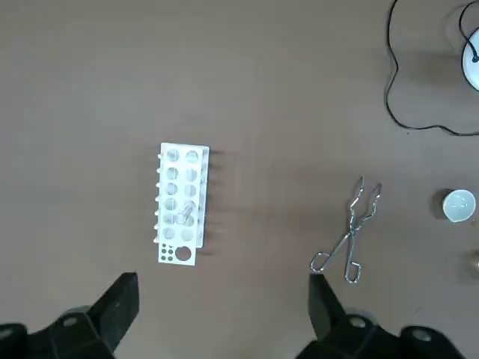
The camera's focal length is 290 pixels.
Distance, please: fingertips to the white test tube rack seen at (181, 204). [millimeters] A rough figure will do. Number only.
386
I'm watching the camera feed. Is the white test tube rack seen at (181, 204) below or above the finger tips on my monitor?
above
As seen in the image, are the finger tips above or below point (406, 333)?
above
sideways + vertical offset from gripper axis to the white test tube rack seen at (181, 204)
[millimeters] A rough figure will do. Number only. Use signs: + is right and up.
[-106, -35]
